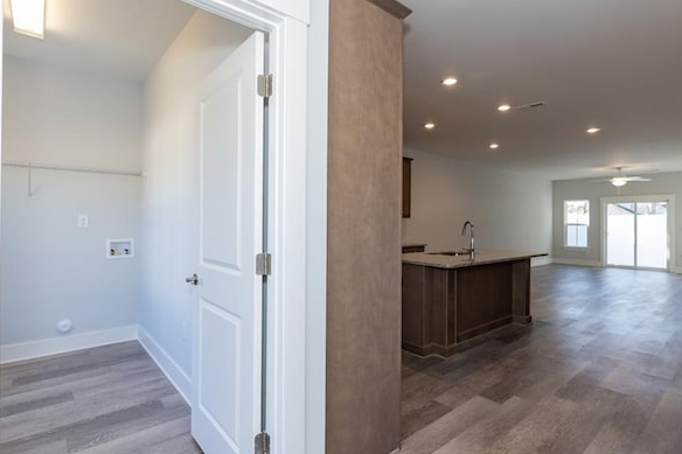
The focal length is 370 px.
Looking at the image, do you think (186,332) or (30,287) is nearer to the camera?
(186,332)

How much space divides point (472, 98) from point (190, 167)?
2981mm

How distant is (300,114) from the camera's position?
1.58 metres

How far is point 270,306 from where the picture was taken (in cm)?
159

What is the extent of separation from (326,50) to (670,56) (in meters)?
2.92

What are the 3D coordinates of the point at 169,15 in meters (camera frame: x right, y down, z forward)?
(-1.22, -1.51, 2.59)

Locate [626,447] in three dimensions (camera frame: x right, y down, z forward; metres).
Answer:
(1.65, 1.27, 2.18)

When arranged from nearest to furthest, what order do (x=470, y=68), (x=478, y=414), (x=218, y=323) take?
(x=218, y=323) < (x=478, y=414) < (x=470, y=68)

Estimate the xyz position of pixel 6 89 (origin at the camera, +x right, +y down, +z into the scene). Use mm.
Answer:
(-2955, -1216, 3187)

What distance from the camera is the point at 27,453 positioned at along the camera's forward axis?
6.62 feet

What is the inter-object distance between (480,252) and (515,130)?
6.39ft

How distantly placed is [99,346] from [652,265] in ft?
40.5

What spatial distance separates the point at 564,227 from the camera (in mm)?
11458

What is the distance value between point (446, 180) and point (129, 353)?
6461 mm

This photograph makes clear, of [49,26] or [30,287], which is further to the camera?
[30,287]

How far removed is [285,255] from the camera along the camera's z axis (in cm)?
155

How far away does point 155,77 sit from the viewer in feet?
11.2

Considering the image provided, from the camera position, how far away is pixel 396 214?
6.76 feet

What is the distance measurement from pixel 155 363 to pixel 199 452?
1.44 m

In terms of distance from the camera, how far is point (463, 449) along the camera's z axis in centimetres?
213

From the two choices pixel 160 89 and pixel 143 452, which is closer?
pixel 143 452

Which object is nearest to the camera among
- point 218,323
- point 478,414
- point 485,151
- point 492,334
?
point 218,323

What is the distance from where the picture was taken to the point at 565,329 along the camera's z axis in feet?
14.5
